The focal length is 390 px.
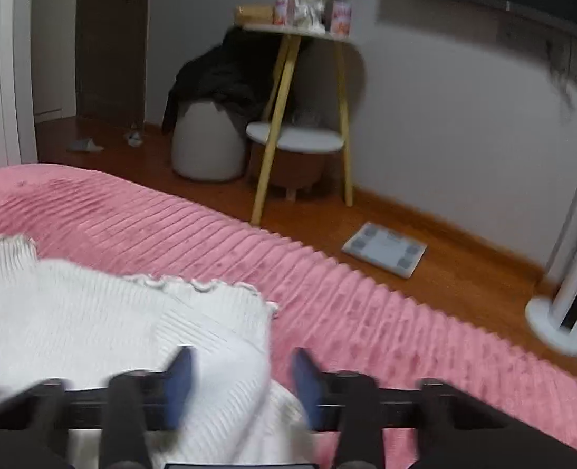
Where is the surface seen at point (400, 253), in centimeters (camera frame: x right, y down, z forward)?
(41.8, 6.6, 141.3)

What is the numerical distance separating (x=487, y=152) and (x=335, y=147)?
610 millimetres

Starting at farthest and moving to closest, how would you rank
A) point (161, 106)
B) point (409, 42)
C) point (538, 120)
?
point (161, 106) → point (409, 42) → point (538, 120)

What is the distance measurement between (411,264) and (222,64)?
1.082 metres

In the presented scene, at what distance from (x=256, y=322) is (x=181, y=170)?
163.1 centimetres

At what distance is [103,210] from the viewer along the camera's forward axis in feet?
1.098

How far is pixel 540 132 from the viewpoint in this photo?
121.0 cm

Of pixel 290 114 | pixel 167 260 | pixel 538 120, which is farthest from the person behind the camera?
pixel 290 114

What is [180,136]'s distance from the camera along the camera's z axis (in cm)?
165.1

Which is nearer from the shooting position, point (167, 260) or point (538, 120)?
point (167, 260)

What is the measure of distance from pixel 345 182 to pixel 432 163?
40.0 cm

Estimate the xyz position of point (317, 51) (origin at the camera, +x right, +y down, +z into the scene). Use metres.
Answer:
(0.140, -0.783, 1.552)

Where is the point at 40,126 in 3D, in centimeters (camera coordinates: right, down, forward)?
(-185.1, -86.6, 245.8)

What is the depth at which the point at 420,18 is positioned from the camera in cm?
130.8

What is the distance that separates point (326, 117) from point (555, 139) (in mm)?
965

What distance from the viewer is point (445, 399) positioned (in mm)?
82

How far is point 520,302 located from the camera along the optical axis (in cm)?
126.6

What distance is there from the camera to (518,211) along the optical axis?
1.363 m

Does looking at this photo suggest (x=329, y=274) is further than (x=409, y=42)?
No

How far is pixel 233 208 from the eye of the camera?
61.13 inches

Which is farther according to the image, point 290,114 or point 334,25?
point 290,114

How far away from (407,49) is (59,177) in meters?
1.412

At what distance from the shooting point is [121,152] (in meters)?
2.029
